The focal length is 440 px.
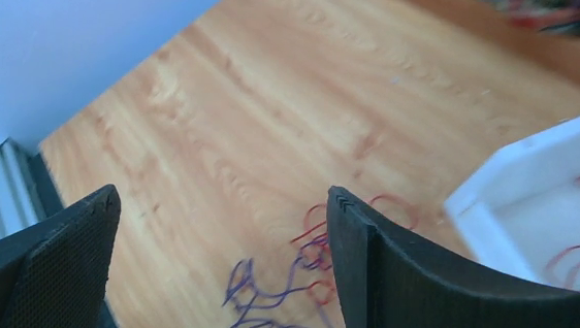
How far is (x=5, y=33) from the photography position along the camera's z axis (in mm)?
494

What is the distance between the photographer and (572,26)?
0.36m

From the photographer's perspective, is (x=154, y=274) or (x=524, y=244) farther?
(x=154, y=274)

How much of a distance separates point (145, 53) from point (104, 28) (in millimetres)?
72

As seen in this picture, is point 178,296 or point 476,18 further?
point 476,18

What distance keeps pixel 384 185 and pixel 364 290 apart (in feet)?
0.99

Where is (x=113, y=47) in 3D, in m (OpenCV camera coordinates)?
(-0.247, -0.162, 0.589)

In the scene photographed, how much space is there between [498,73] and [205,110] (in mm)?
302

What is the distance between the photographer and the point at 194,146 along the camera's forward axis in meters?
0.48

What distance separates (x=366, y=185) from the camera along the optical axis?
16.09 inches

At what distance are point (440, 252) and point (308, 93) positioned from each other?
15.58 inches

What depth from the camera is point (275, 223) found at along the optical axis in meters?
0.41

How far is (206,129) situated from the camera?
492 mm

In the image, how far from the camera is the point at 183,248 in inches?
16.74

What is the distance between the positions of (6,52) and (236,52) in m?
0.29

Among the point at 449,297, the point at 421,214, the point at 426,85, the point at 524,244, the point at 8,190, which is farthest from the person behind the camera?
the point at 8,190

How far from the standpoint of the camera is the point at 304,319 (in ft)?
1.20

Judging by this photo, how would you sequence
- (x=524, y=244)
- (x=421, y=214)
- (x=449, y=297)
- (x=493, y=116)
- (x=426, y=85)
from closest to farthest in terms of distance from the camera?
(x=449, y=297)
(x=524, y=244)
(x=421, y=214)
(x=493, y=116)
(x=426, y=85)

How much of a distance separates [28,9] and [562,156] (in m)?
0.56

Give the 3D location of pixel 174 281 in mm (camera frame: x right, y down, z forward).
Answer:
(-108, 109, 410)

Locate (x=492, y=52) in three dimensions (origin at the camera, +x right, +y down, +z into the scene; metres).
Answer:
(0.193, -0.108, 0.442)

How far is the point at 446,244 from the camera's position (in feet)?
1.20

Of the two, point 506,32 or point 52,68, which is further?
point 52,68
